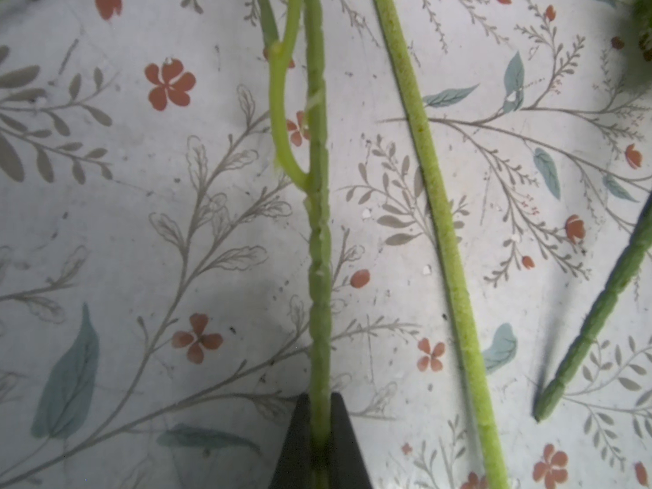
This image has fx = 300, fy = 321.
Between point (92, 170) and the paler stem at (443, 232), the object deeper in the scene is the paler stem at (443, 232).
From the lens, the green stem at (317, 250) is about 10.6 cm away.
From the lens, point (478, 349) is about 11.7 cm away.
